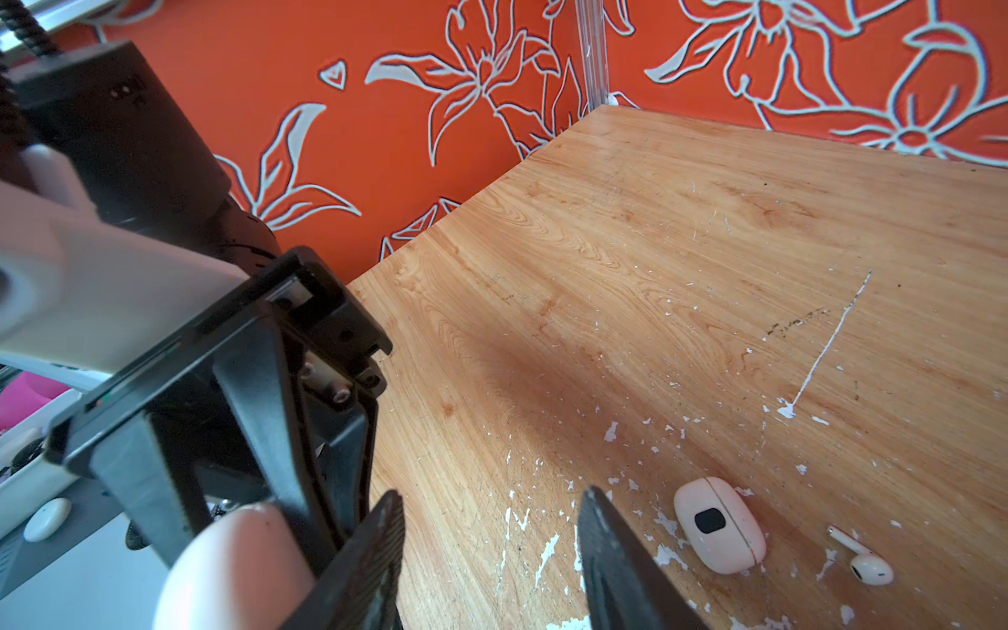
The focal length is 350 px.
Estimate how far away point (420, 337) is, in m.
0.494
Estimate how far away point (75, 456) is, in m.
0.111
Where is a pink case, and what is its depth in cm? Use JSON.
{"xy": [730, 547], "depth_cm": 23.5}
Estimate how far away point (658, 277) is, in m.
0.426
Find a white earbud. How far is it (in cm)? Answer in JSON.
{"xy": [869, 567], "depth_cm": 21.8}
